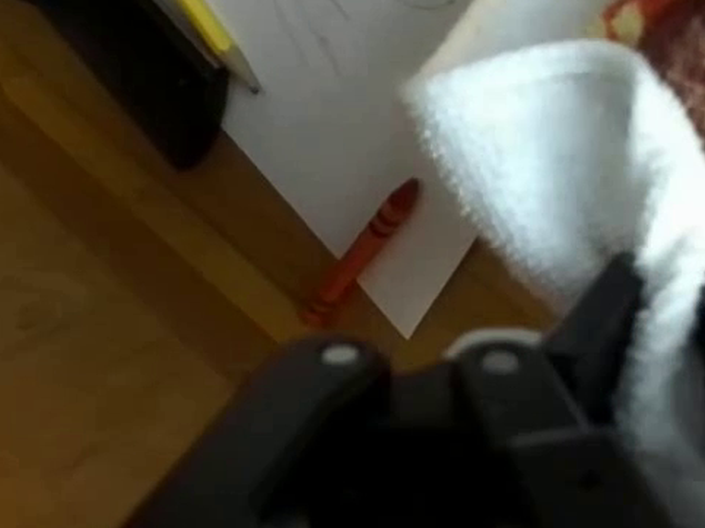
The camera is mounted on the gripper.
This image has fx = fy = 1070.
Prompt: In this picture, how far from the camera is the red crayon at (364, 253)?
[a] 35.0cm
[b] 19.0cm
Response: a

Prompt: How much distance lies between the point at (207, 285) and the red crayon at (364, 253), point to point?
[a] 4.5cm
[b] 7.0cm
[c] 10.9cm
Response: b

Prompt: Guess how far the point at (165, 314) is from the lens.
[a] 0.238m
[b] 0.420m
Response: b

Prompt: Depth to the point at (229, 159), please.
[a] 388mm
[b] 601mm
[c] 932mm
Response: a

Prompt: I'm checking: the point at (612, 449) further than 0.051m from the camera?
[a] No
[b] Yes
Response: b

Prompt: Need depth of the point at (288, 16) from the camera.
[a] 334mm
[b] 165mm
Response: a

